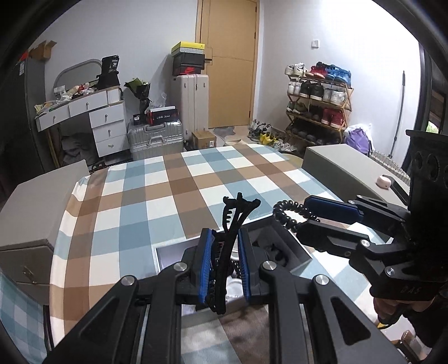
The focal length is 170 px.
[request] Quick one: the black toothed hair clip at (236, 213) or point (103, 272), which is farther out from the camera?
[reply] Point (103, 272)
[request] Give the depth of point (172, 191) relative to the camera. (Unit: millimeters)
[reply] About 396 mm
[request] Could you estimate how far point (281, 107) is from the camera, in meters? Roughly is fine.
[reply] About 1.95 m
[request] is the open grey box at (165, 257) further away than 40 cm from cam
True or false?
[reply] False
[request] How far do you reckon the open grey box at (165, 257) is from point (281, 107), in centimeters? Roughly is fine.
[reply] About 224 cm
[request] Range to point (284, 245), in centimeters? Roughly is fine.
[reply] About 24 cm
